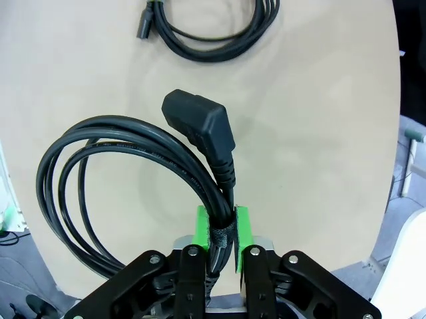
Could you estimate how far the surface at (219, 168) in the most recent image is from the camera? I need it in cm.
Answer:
approx. 12.4 centimetres
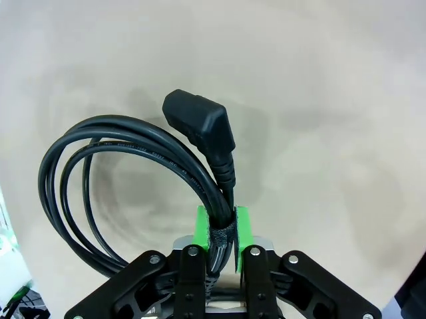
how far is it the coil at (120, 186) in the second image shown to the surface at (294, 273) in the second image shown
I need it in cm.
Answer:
approx. 17.3 centimetres
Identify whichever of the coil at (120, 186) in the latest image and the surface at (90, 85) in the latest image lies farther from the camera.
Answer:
the coil at (120, 186) in the latest image
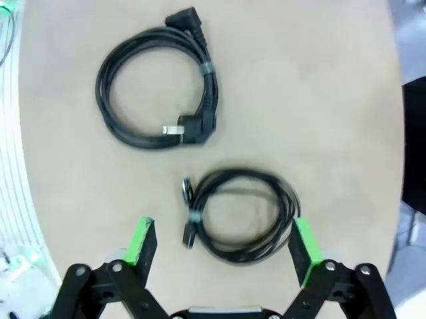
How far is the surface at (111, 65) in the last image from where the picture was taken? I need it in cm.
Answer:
approx. 25.6 centimetres
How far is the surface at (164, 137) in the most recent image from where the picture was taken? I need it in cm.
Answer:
approx. 28.1 centimetres
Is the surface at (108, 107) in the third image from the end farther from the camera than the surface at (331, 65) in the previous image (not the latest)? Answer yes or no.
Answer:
yes
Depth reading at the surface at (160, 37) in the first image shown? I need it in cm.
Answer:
approx. 23.6 centimetres
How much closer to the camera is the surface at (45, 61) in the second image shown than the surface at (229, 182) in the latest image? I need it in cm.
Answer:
13.3 centimetres
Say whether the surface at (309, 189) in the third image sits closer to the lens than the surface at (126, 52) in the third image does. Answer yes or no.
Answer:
no
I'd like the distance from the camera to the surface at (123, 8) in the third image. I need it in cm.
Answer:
approx. 25.5 centimetres
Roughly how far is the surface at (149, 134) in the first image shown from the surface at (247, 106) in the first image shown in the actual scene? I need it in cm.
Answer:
approx. 17.5 centimetres
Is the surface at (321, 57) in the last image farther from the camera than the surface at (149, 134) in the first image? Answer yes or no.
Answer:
yes
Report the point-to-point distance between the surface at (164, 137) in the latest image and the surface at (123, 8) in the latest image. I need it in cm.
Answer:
approx. 18.6 centimetres
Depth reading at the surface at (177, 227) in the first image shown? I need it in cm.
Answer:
approx. 31.1 centimetres
